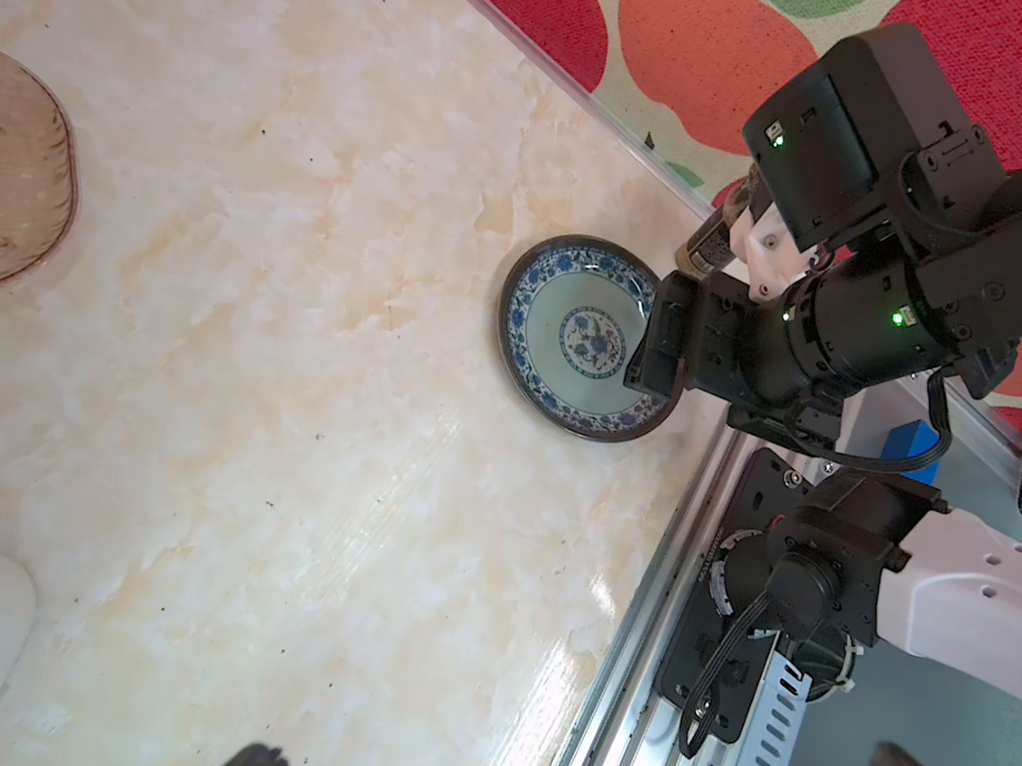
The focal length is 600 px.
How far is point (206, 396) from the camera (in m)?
0.345
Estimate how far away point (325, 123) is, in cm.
41.6
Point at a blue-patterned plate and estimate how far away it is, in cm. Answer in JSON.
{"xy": [576, 297], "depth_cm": 45.3}
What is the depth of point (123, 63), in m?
0.374
